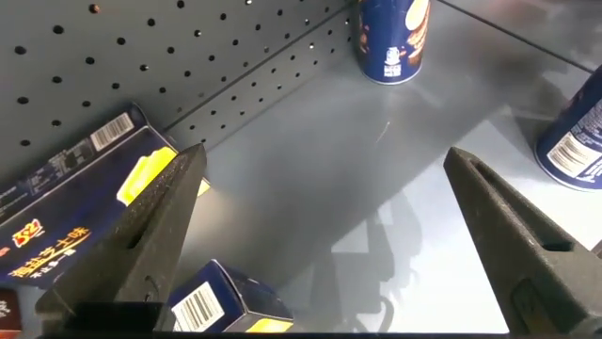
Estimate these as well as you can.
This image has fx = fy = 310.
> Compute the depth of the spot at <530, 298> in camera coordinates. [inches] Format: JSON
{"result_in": 3}
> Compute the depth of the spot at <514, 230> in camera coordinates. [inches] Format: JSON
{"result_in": 3}
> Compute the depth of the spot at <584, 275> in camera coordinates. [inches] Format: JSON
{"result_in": 3}
